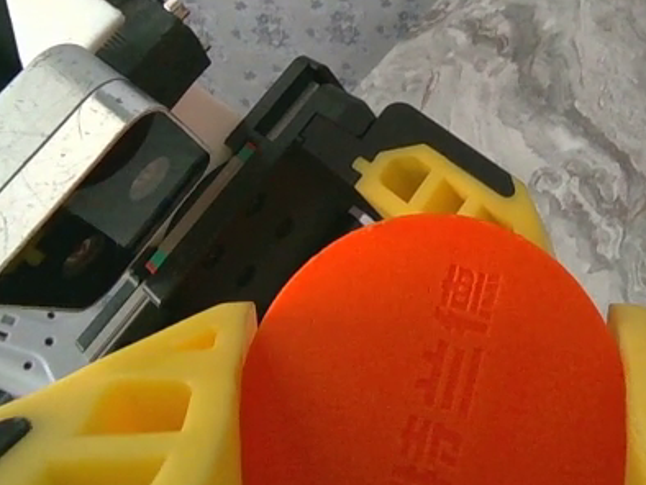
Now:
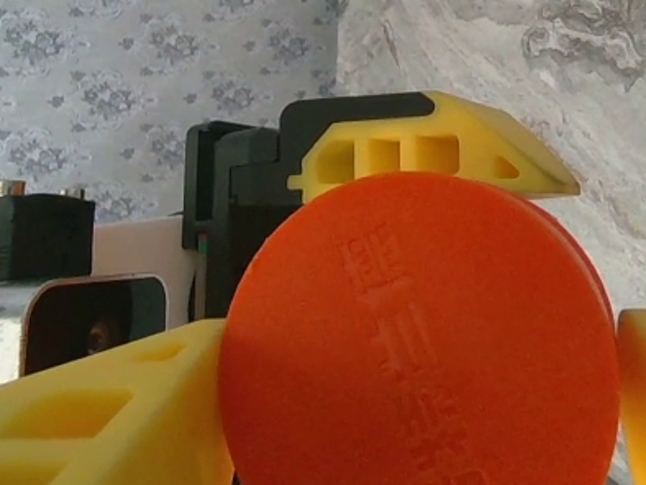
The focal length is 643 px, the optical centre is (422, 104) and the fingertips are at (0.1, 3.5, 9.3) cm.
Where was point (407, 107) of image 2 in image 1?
[490, 176]
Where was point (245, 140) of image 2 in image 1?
[343, 101]
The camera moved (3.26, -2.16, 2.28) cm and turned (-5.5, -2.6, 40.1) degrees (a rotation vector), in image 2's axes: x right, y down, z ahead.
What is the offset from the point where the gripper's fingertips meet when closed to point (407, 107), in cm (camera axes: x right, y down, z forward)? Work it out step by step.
Match in image 1: (490, 176)
Lens distortion: small
Corrected for the turn = (490, 176) rotated by (5.5, 2.6, -40.1) degrees = (527, 48)
Shift in x = 527 − 407 = 120 px
Pixels from centre = 527 − 422 = 105 px
Depth = (focal length × move right − pixels from centre × move ahead) / shift = (643 × 3.26 − 105 × 2.28) / 120 = (2096.18 − 239.4) / 120 = 1856.78 / 120 = 15.5 cm
Right of the camera = (x − centre x) × depth / focal length = (407 − 422) × 15.5 / 643 = -0.4 cm
Down from the camera = (y − centre y) × depth / focal length = (107 − 104) × 15.5 / 643 = 0.1 cm
Offset = (right, down, depth) − fingertips = (-0.4, 0.1, 15.5) − (0.1, 3.5, 9.3) = (-0.5, -3.4, 6.2) cm
Would the fingertips close on that exact spot? no
